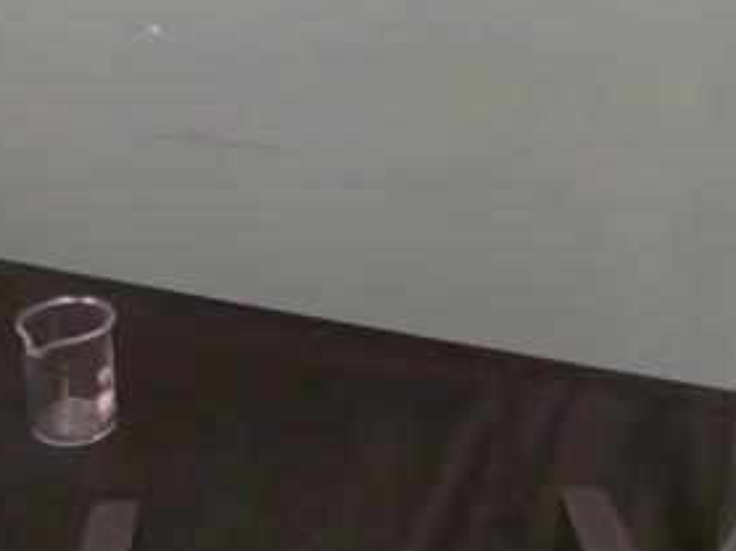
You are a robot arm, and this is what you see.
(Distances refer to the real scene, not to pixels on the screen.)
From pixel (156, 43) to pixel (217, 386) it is 406 mm.
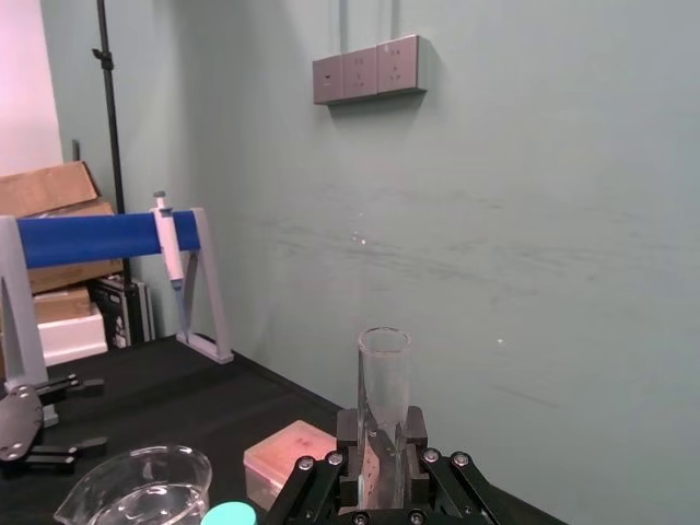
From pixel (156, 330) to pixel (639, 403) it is 1750 mm.
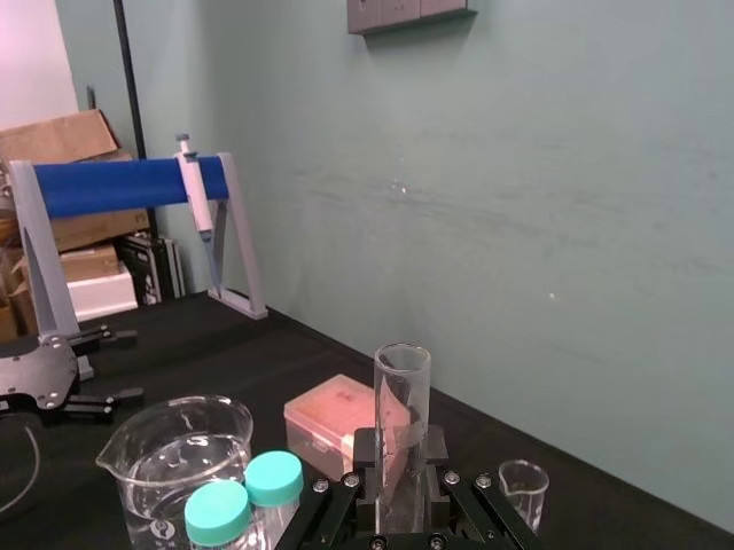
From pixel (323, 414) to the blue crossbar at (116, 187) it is 445 mm.
